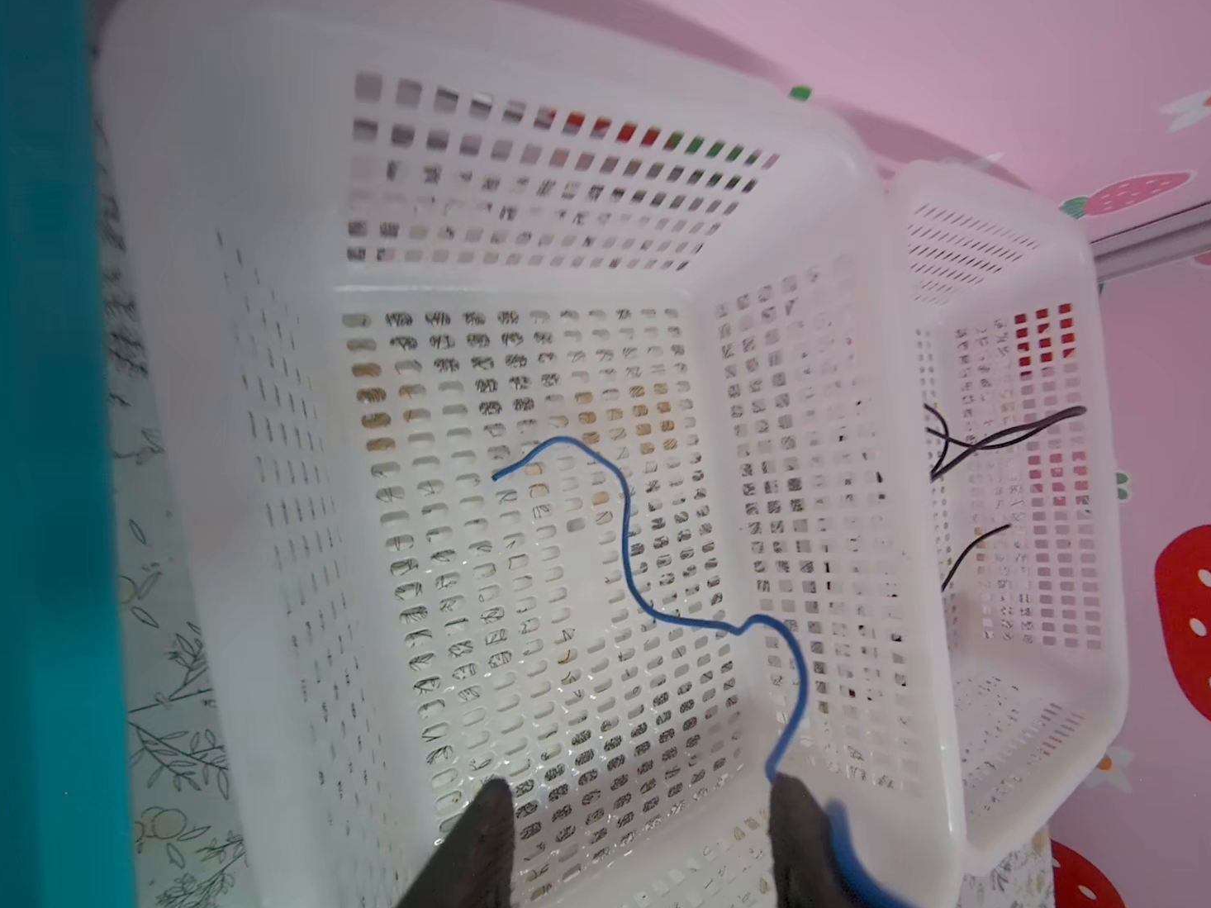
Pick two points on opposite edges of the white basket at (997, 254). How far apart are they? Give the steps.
Physical size ~ 35.1 cm
Edge pixels: (989, 176), (1056, 807)
Size in pixels = sqrt((1056 - 989)**2 + (807 - 176)**2) = 635 px
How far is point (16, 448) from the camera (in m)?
0.100
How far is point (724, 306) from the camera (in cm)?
29.2
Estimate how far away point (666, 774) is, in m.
0.299
